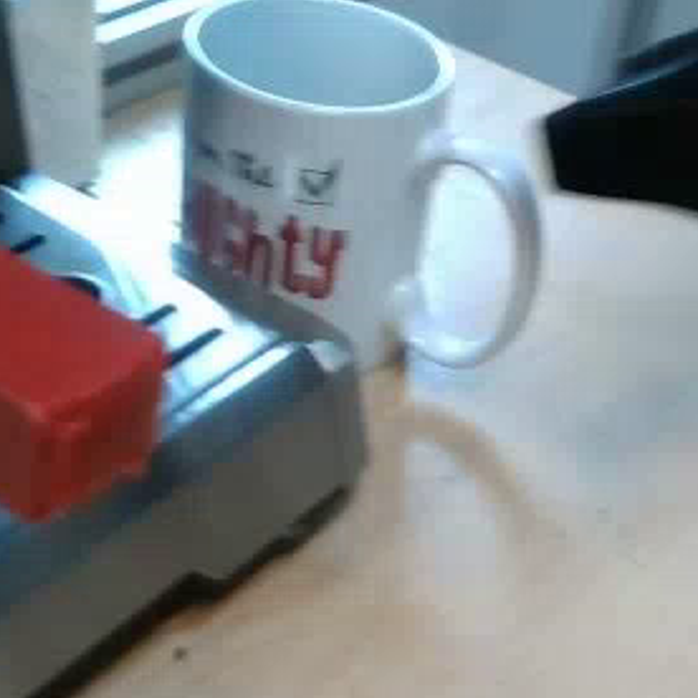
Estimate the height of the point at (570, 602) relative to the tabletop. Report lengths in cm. 0.0 centimeters
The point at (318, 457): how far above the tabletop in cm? 3.2 centimeters
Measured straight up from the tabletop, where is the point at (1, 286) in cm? 19.4 centimeters
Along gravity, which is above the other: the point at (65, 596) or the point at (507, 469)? the point at (65, 596)
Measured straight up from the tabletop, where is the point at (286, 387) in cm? 5.5 centimeters
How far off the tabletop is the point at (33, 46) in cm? 6.5 centimeters
